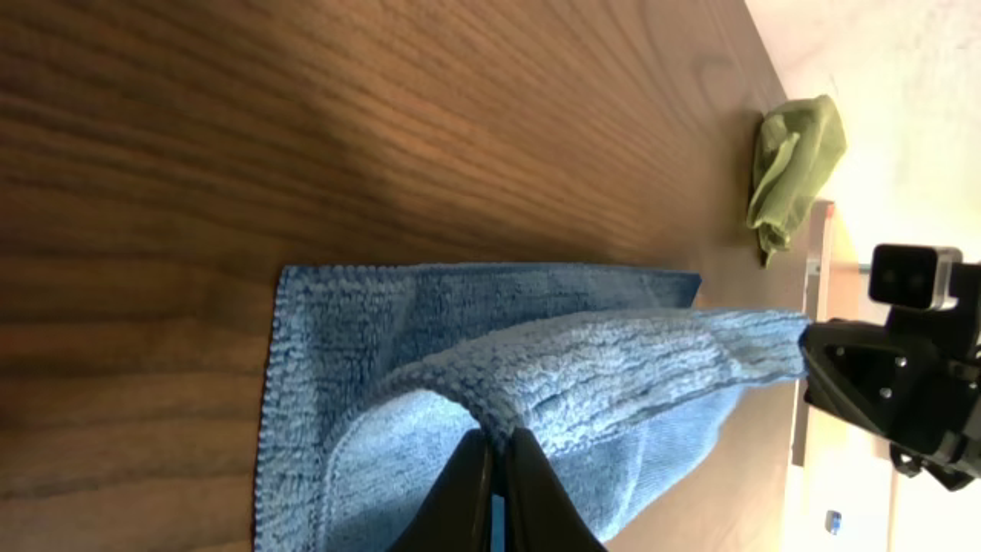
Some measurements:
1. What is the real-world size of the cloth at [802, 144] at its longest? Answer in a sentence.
Judging from the image, the cloth at [802, 144] is about 6.4 in long.
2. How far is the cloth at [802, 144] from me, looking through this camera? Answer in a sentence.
In camera coordinates, the cloth at [802, 144] has a depth of 19.7 in.
